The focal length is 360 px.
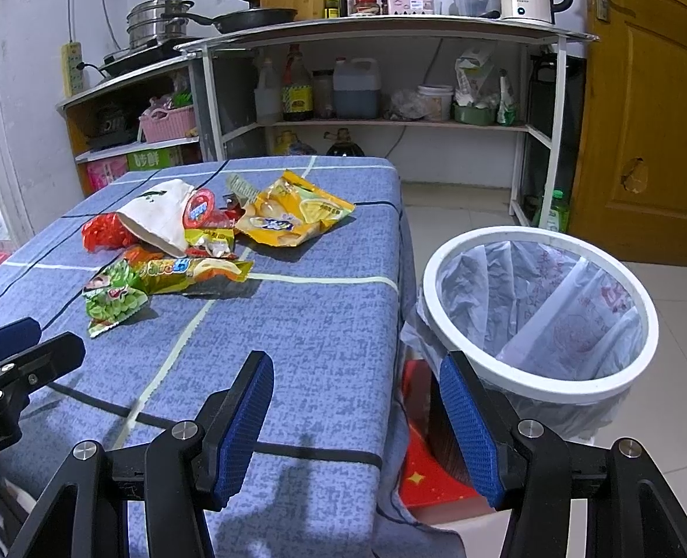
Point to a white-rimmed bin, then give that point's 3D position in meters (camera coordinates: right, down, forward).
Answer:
[537,310], at (0.234, 0.040, 0.389)

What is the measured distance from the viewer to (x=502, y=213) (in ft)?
4.399

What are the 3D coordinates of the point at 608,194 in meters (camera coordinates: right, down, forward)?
(0.844, -0.265, 0.896)

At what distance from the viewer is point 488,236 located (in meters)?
0.384

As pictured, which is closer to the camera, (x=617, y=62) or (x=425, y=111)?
(x=617, y=62)

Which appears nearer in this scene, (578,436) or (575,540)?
(578,436)

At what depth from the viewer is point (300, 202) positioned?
401 millimetres

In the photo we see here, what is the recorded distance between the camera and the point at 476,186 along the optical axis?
1.355 metres

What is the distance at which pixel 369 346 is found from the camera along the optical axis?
0.229 metres

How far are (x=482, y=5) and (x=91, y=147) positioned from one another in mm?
1530

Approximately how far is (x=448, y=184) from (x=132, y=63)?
128.4 cm

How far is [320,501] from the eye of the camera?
0.144 metres

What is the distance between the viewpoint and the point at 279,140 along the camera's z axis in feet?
4.332

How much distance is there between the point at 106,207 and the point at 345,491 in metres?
0.584

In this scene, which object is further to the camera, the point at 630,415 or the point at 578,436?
the point at 630,415

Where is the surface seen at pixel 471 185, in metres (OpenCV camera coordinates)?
(0.519, -0.379, 1.360)

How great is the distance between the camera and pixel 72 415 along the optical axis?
7.00 inches

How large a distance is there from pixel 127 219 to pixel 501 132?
1307 mm
